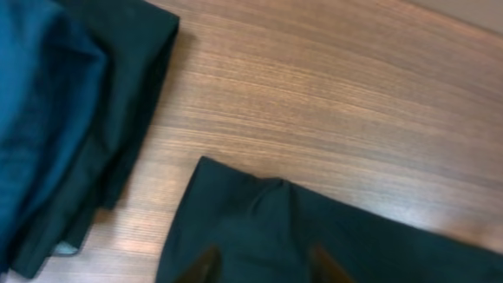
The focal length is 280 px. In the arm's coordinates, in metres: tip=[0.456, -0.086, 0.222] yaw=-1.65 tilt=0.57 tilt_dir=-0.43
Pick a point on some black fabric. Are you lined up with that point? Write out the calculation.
Black fabric: pixel (260, 217)
Going straight down, the gripper lands at: (220, 202)
Gap right in the image ≈ 0.043 m
Gap up in the image ≈ -0.016 m
Image right, in the arm's axes = (cos(yaw), sin(yaw)) = (cos(-1.65), sin(-1.65)) = (-0.079, -0.997)
Image up, in the arm's axes = (-sin(yaw), cos(yaw)) = (0.997, -0.079)
Move = gap right · image right + gap up · image up = 0.043 · (-0.079, -0.997) + (-0.016) · (0.997, -0.079) = (-0.019, -0.042) m
Target = tip + move = (0.456, -0.086) + (-0.019, -0.042) = (0.437, -0.128) m
Length of the move = √((-0.019)² + (-0.042)²) = 0.046 m
Lined up (within 0.02 m)? 0.046 ≥ 0.02, so no
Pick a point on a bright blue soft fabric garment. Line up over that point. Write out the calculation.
Bright blue soft fabric garment: pixel (46, 60)
Going straight down, the gripper lands at: (220, 202)
Gap right in the image ≈ -0.134 m
Gap up in the image ≈ 0.111 m
Image right, in the arm's axes = (cos(yaw), sin(yaw)) = (cos(-1.65), sin(-1.65)) = (-0.079, -0.997)
Image up, in the arm's axes = (-sin(yaw), cos(yaw)) = (0.997, -0.079)
Move = gap right · image right + gap up · image up = -0.134 · (-0.079, -0.997) + 0.111 · (0.997, -0.079) = (0.121, 0.125) m
Target = tip + move = (0.456, -0.086) + (0.121, 0.125) = (0.577, 0.039) m
Length of the move = √(0.121² + 0.125²) = 0.174 m
Already lined up (within 0.02 m)? 0.174 ≥ 0.02, so no
